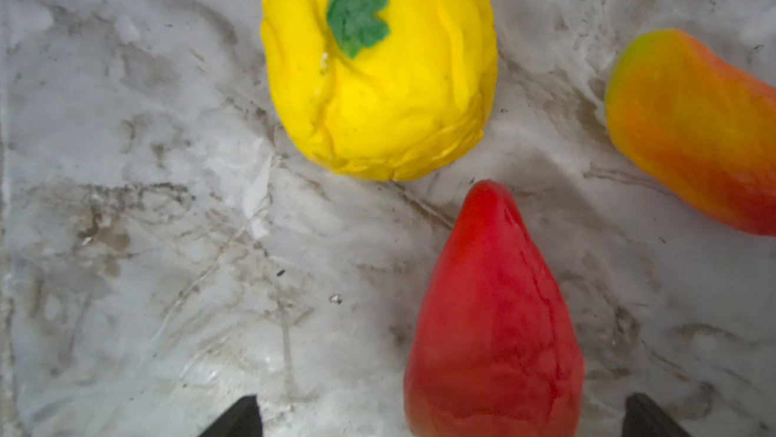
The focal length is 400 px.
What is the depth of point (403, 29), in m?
0.09
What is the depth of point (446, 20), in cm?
8.5
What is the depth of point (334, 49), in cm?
8.7
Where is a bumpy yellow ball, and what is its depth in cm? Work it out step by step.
Position in the image: (379, 25)
Endpoints: (267, 66), (494, 30)
Span in the image = √((494 − 267)² + (66 − 30)²) = 230 px
Physical span ≈ 5.3 cm
Distance = focal length × physical span ÷ span in the image = 400 × 5.3 ÷ 230 = 9.2 cm
